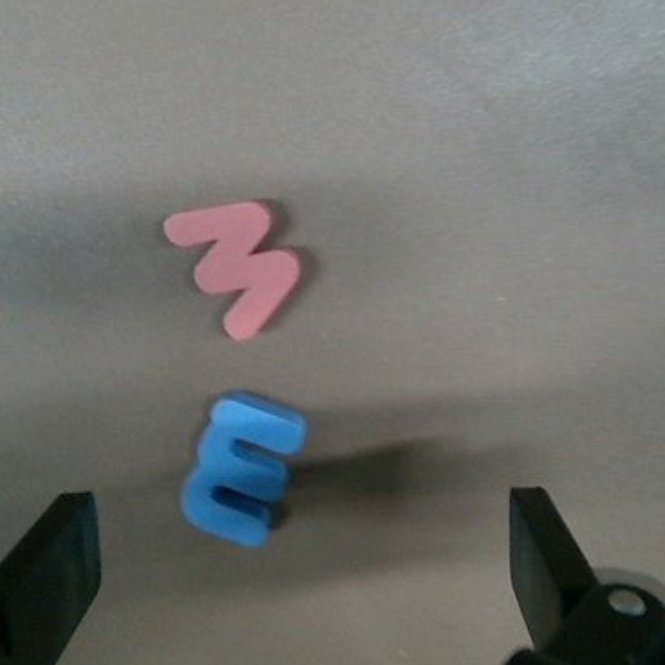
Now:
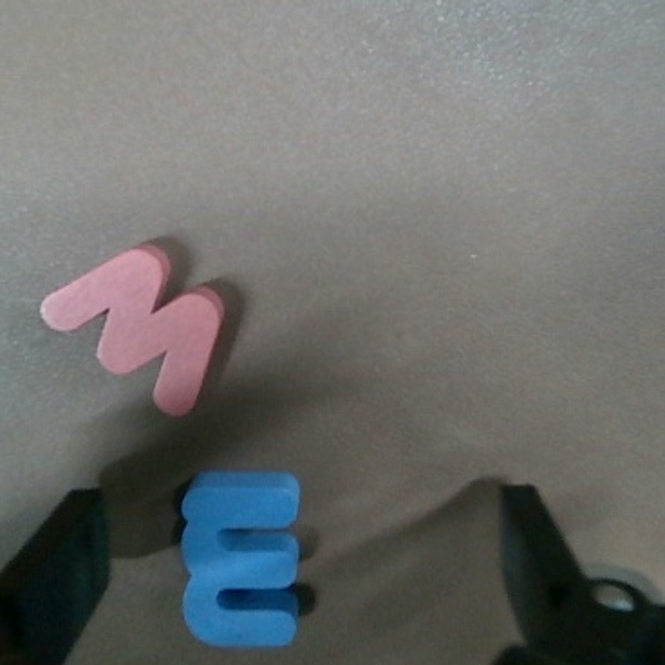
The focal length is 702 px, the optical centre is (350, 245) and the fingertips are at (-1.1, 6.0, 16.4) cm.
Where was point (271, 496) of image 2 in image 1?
[282, 426]
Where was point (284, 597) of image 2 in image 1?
[262, 509]
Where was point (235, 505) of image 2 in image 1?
[253, 423]
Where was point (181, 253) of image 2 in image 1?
[282, 218]
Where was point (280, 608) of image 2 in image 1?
[257, 516]
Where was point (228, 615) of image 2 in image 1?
[215, 506]
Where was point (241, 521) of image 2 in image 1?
[252, 437]
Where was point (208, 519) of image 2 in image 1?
[228, 426]
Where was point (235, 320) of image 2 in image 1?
[304, 284]
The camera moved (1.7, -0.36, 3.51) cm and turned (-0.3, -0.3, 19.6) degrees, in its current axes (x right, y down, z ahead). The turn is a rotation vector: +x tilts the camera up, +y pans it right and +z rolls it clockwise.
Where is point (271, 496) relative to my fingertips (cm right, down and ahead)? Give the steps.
Match in image 1: (282, 426)
Lens distortion: small
Corrected for the turn = (282, 426) rotated by (0.3, 0.3, -19.6) degrees = (350, 434)
Parallax in x = 350 − 271 = 79 px
Pixels from centre = 350 − 350 = 0 px
Depth = (focal length × move right − pixels from centre × move ahead) ÷ parallax = (702 × 1.7 − 0 × 3.51) ÷ 79 = (1193.4 − 0) ÷ 79 = 1193.4 ÷ 79 = 15.1 cm
Right of the camera = (x − centre x) × depth ÷ focal length = (271 − 350) × 15.1 ÷ 702 = -1.7 cm
Down from the camera = (y − centre y) × depth ÷ focal length = (496 − 245) × 15.1 ÷ 702 = 5.4 cm
Offset = (right, down, depth) − fingertips = (-1.7, 5.4, 15.1) − (-1.1, 6.0, 16.4) = (-0.6, -0.6, -1.3) cm
Is that point where the fingertips would close? yes
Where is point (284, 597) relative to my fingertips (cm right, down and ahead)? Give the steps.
Match in image 1: (262, 509)
Lens distortion: small
Corrected for the turn = (262, 509) rotated by (0.3, 0.3, -19.6) degrees = (359, 518)
Parallax in y = 518 − 597 = -79 px
Pixels from centre = 518 − 245 = 273 px
Depth = (focal length × move down − pixels from centre × move ahead) ÷ parallax = (702 × (-0.36) − 273 × 3.51) ÷ (-79) = (-252.72 − 958.23) ÷ (-79) = -1210.95 ÷ (-79) = 15.3 cm
Right of the camera = (x − centre x) × depth ÷ focal length = (284 − 350) × 15.3 ÷ 702 = -1.4 cm
Down from the camera = (y − centre y) × depth ÷ focal length = (597 − 245) × 15.3 ÷ 702 = 7.7 cm
Offset = (right, down, depth) − fingertips = (-1.4, 7.7, 15.3) − (-1.1, 6.0, 16.4) = (-0.3, 1.7, -1.1) cm
Is that point where the fingertips would close? maybe
